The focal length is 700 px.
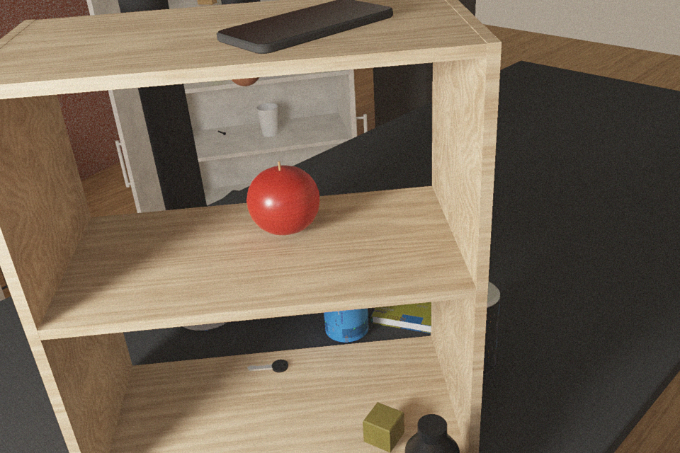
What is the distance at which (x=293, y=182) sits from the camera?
2.475 feet

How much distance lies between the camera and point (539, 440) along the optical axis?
0.84 metres

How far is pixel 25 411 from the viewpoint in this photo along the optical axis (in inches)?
36.75

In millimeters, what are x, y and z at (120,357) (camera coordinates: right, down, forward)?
(-294, 174, 928)

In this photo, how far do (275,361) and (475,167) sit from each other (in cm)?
45.9

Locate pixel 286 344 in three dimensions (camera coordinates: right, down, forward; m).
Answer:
(-0.079, 0.173, 1.021)

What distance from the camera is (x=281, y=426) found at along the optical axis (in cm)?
86.6

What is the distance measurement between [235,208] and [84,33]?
0.27m

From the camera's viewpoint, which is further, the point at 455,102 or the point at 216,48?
the point at 455,102

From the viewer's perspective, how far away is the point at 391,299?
26.89 inches

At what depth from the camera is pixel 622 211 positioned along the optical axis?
1.29 m

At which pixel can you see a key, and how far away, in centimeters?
(275, 367), 95.7 centimeters

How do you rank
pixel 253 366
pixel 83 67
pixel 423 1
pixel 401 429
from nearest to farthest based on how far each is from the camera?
pixel 83 67 < pixel 423 1 < pixel 401 429 < pixel 253 366

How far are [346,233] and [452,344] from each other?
0.19 meters

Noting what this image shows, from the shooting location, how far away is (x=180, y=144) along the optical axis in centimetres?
92.4

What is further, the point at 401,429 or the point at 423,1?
the point at 401,429

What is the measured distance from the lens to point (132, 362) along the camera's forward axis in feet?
3.30

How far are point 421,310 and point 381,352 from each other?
11.0cm
